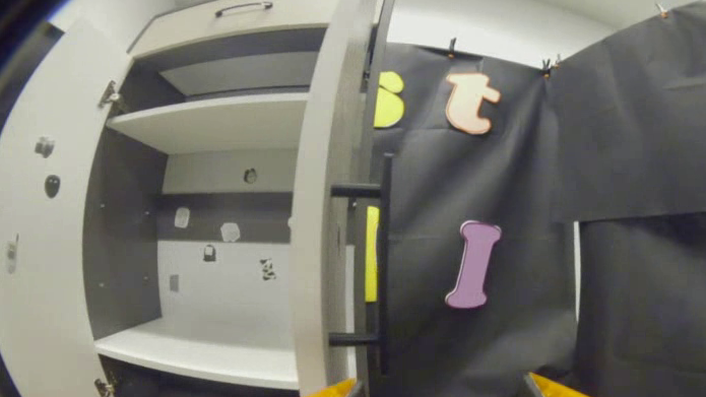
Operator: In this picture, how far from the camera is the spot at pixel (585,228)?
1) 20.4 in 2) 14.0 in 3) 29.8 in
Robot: 3)
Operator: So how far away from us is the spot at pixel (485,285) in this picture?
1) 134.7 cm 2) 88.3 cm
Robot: 2)
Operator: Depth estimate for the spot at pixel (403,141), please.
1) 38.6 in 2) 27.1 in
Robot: 1)
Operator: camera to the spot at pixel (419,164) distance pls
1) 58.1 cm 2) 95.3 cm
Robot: 2)
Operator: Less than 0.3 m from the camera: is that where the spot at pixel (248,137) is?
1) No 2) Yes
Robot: 1)
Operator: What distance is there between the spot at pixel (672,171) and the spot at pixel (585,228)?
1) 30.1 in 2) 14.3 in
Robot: 2)
